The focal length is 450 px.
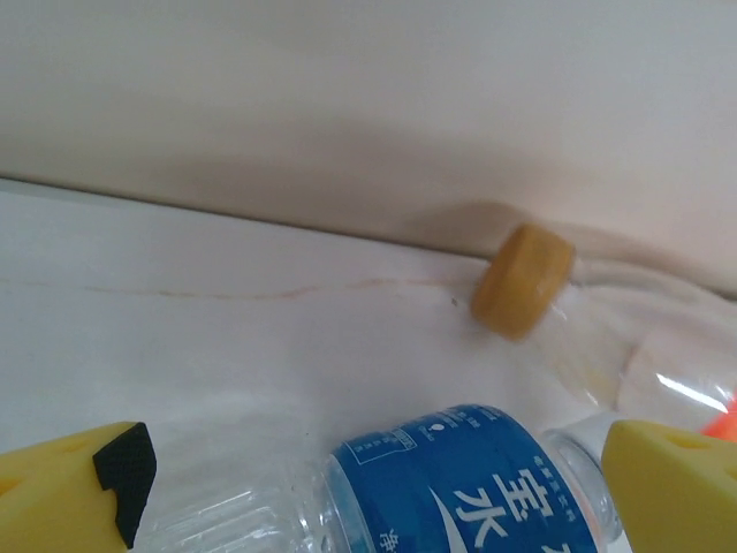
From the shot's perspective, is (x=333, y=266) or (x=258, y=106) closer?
(x=258, y=106)

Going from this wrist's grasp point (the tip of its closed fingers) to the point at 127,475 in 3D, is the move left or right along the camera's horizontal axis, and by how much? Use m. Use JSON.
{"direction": "left", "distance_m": 0.048}

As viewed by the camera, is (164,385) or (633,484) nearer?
(633,484)

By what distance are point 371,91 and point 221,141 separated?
53mm

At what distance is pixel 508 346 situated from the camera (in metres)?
0.177

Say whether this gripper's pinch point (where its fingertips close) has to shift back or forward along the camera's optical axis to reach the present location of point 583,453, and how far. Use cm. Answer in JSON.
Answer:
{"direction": "forward", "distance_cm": 3.2}

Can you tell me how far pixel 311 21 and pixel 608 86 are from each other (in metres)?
0.074

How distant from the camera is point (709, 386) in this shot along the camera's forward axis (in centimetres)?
19.2

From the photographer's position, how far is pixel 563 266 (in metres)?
0.147

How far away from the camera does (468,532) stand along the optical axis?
93 mm

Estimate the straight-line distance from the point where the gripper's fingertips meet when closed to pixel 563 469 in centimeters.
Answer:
5.1

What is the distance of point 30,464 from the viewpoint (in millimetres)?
73

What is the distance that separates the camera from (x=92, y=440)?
8.1 centimetres

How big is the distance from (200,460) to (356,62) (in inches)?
4.84

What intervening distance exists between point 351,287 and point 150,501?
0.093 meters

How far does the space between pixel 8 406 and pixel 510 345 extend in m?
0.168

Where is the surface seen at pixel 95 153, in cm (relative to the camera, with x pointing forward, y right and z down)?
(15.2, -9.3, -4.1)

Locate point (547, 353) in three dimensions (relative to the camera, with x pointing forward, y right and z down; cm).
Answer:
(18.0, 7.1, 3.1)

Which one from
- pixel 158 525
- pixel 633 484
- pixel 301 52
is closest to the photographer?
pixel 633 484

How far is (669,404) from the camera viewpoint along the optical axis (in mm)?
185

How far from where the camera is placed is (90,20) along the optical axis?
10.4 centimetres

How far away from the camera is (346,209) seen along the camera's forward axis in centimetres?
17.3

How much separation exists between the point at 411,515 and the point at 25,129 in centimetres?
16.0

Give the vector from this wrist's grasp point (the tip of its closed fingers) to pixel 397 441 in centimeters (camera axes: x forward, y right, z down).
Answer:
(1.3, 0.5, 0.4)

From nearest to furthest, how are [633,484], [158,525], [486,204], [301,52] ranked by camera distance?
1. [633,484]
2. [301,52]
3. [158,525]
4. [486,204]

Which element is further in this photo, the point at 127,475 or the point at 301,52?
the point at 301,52

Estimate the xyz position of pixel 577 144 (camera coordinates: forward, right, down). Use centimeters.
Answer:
(13.2, 6.1, -3.8)
